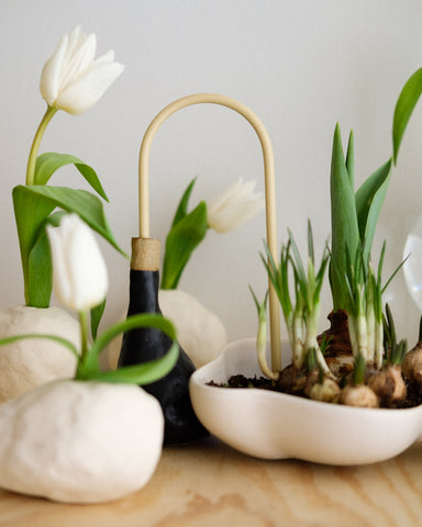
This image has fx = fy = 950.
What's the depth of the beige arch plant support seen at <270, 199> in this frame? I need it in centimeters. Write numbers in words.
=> Seventy-eight centimetres
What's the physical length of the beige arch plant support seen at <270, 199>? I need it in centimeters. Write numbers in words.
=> Twenty-three centimetres
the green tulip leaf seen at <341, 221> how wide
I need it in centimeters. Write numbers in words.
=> Two centimetres
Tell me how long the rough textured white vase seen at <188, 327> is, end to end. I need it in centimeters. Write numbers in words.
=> Eleven centimetres
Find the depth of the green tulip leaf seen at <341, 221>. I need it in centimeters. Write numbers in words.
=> Seventy-nine centimetres
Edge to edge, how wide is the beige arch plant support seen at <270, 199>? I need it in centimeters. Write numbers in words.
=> Thirteen centimetres
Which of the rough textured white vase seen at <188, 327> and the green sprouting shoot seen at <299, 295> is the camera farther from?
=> The rough textured white vase
